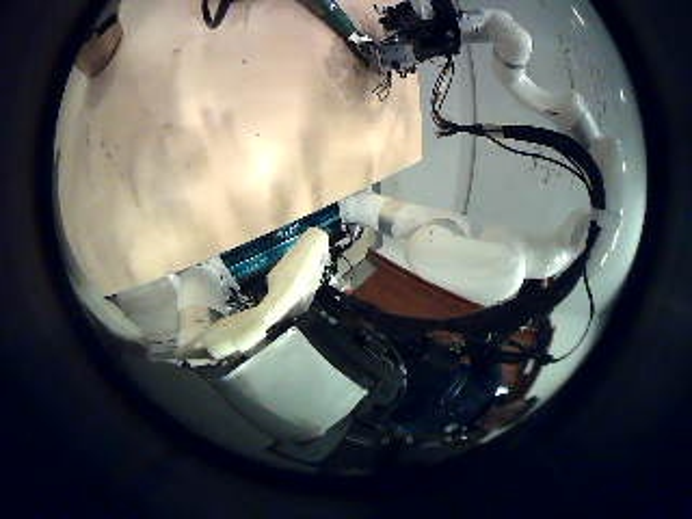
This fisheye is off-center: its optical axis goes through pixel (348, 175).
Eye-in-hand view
From the lens, the surface at (x=299, y=68) is about 11 inches away.
The camera sees the surface at (x=282, y=135) at a depth of 11 inches.
The distance between the lens and the surface at (x=388, y=187) is 57 inches.
In this image, the depth of the surface at (x=353, y=132) is roughly 15 inches.
The camera is separated from the surface at (x=405, y=293) by 49 inches.
